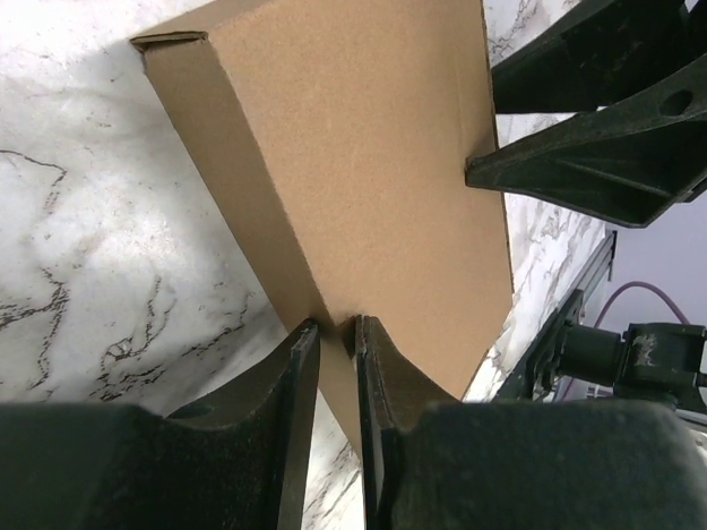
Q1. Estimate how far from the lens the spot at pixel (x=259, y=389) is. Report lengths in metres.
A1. 0.085 m.

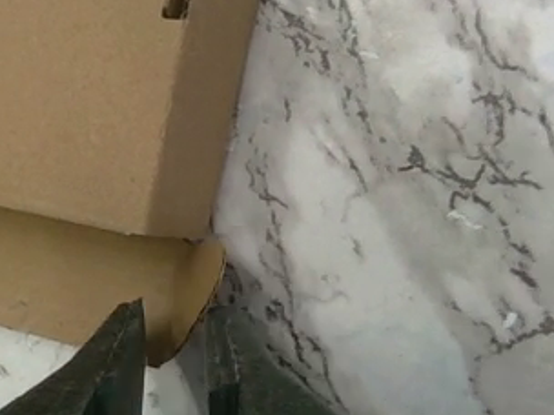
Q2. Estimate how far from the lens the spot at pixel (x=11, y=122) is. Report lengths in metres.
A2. 0.136 m.

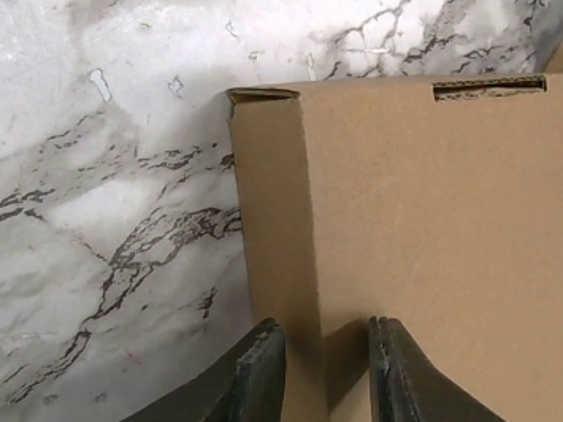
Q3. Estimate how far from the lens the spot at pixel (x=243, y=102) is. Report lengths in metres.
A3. 0.157 m.

